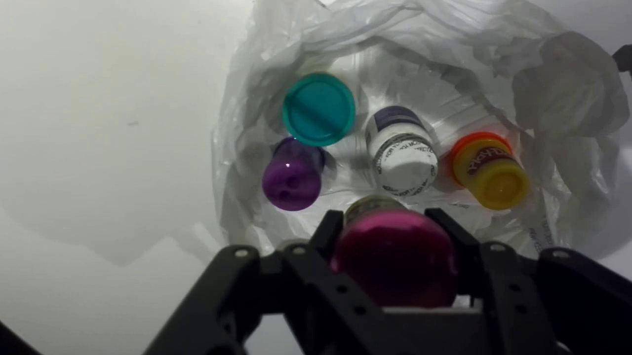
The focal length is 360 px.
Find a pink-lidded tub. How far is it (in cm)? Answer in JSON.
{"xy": [395, 258], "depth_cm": 13.8}
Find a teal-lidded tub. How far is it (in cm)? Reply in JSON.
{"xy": [320, 108], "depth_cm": 25.1}
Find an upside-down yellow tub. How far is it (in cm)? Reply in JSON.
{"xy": [492, 170], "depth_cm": 26.1}
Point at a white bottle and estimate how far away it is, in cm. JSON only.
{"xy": [402, 156], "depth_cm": 22.9}
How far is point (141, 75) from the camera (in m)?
0.305
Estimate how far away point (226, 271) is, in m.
0.109
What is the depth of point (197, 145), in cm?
33.0
